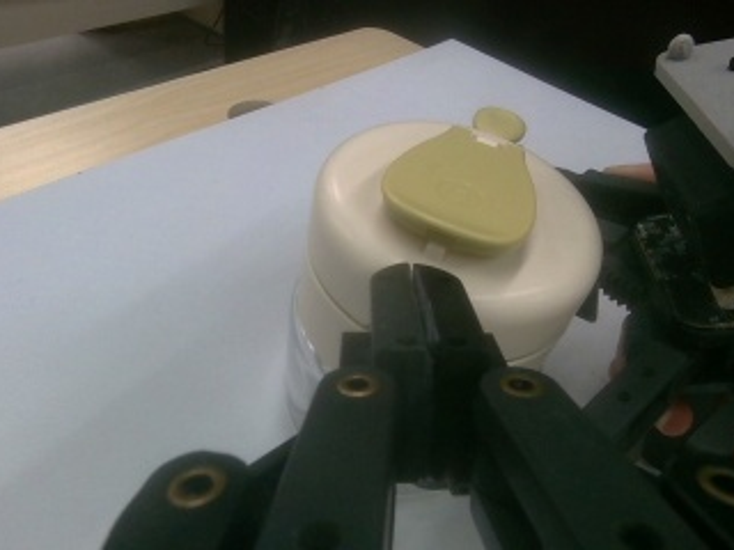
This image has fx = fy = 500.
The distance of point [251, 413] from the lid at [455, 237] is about 142 millimeters.
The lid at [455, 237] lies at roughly 92 millimeters from the camera.
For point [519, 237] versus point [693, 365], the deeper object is point [693, 365].
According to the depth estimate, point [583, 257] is 114 millimeters from the camera.
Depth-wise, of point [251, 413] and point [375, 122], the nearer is point [251, 413].
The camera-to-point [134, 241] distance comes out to 256 millimeters.
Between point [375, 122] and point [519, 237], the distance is 313 millimeters.
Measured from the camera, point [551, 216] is 117 millimeters away.
